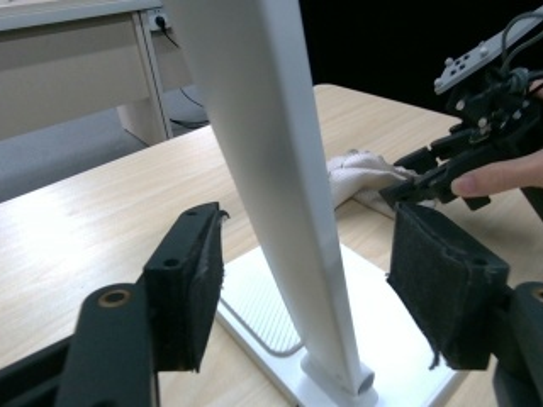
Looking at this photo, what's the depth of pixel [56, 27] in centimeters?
133.4
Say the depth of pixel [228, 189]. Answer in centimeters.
42.8
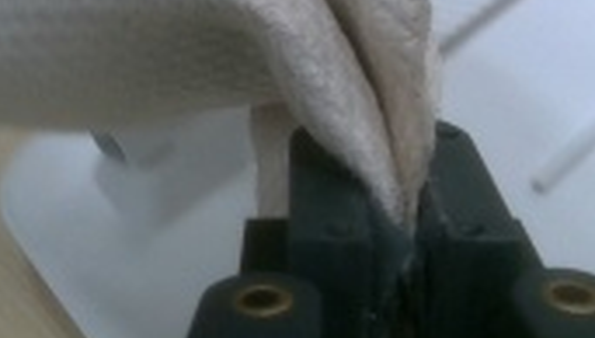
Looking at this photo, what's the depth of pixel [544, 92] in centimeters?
17.7
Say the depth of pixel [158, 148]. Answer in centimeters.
16.0
